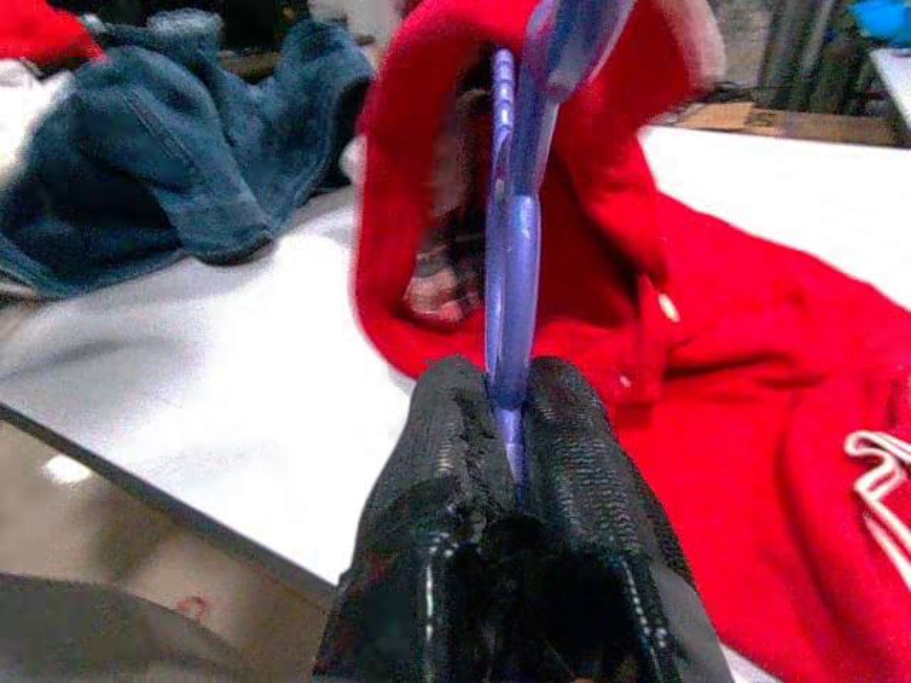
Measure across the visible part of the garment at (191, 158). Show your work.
Real size ≈ 23.0 cm
Opposite edges: (27, 158), (336, 158)
Apparent size = 336 - 27 = 309 px
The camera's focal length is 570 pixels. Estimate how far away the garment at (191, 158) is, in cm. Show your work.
Depth = focal length · real size / apparent size = 570 · 23.0 / 309 = 42.4 cm
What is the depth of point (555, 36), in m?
0.065
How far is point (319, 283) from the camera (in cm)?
39.9
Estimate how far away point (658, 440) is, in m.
0.250
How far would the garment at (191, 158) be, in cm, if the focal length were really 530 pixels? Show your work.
Depth = focal length · real size / apparent size = 530 · 23.0 / 309 = 39.4 cm
